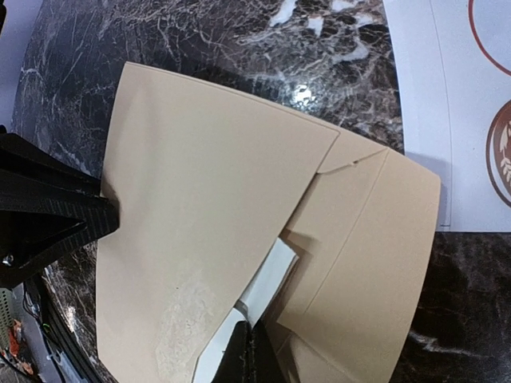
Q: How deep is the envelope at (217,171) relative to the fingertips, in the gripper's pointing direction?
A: 2.4cm.
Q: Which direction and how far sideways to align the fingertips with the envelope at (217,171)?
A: Left by 1.1cm.
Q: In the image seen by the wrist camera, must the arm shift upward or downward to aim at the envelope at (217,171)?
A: Up.
